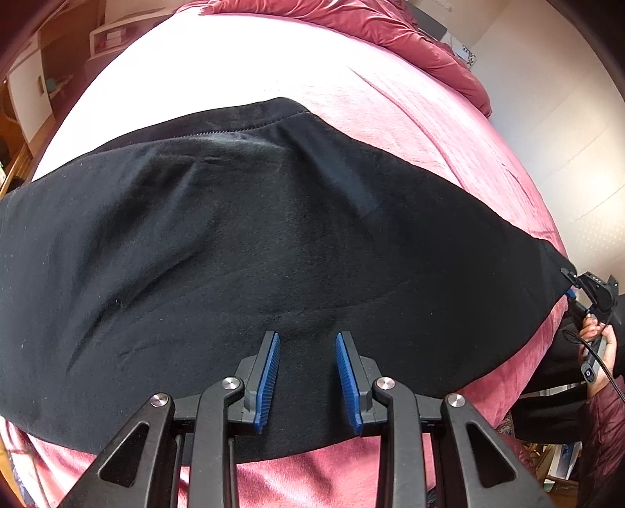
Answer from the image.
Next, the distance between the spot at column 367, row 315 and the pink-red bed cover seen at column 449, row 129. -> 49.0 centimetres
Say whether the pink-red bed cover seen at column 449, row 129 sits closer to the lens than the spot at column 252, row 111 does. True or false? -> false
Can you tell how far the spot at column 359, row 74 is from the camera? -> 34.4 centimetres
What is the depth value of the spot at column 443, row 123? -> 39.0 centimetres
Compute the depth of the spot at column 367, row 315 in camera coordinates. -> 15.5 centimetres
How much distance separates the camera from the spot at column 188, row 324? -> 12.7 centimetres
